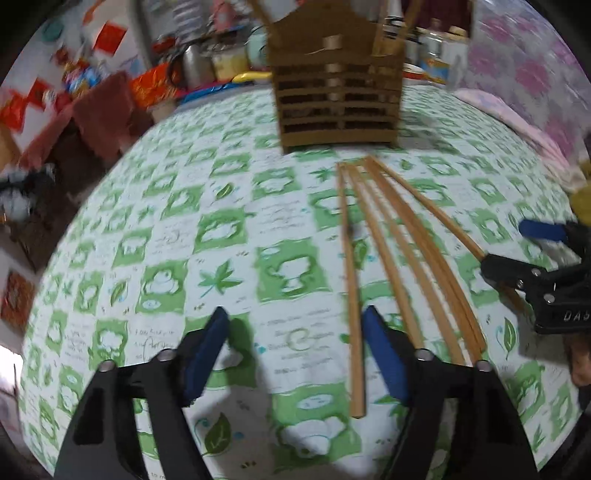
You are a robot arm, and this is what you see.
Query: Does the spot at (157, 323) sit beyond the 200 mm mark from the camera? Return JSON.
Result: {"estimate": false}
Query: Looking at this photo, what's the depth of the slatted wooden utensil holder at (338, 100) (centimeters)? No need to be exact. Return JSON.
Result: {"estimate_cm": 20}
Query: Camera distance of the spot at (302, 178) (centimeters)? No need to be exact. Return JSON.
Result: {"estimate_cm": 20}
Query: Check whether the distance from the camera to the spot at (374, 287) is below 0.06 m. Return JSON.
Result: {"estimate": false}
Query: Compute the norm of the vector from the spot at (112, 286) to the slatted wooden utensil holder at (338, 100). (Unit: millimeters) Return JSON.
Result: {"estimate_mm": 277}
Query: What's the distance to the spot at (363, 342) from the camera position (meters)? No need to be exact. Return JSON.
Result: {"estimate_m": 0.11}
